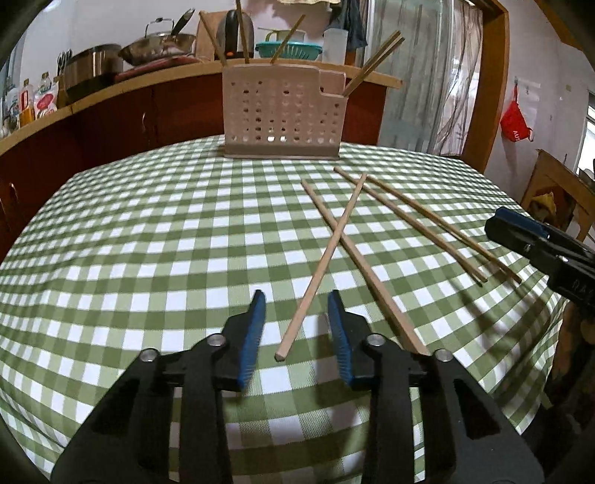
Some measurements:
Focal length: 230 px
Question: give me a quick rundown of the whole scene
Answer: It's a kitchen, with a table in front covered by a green and white checked cloth. Several thin wooden sticks lie on the cloth, some of them crossing, and a perforated beige holder behind them has more sticks in it. A curved counter with pots and bottles runs along the back, and black gripper fingers with blue pads show at the near edge.

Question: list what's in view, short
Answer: wooden sticks, perforated holder, checked tablecloth, pots, bottles, counter, curtain, gripper fingers

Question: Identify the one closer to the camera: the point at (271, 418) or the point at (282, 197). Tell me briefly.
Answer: The point at (271, 418).

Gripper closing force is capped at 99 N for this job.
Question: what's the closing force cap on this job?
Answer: The cap is 99 N.

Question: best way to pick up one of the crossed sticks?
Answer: Take the upper stick first, pinching it lightly across its thin side and lifting straight up so the one below doesn't shift.

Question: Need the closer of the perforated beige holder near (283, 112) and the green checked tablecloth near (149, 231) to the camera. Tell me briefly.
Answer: The green checked tablecloth, it seems.

